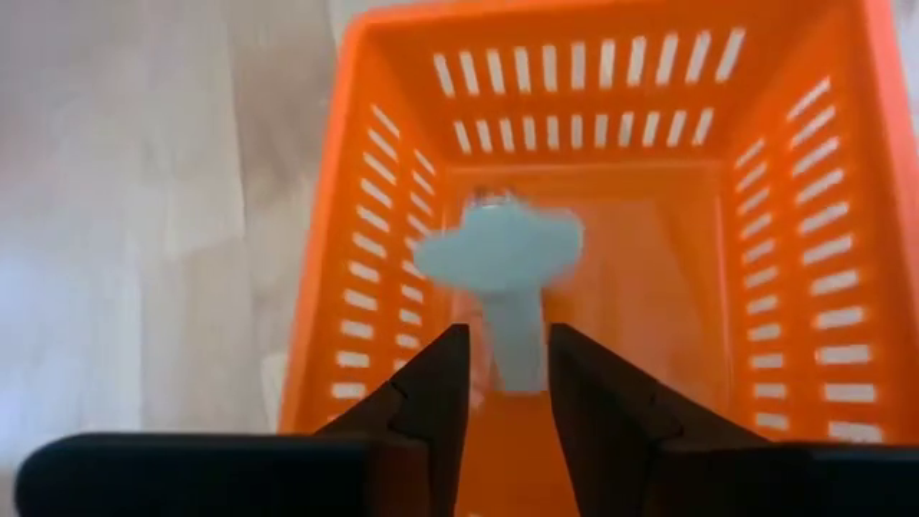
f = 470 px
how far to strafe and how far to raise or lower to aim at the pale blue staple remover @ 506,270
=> left 0.001 m, up 0.021 m
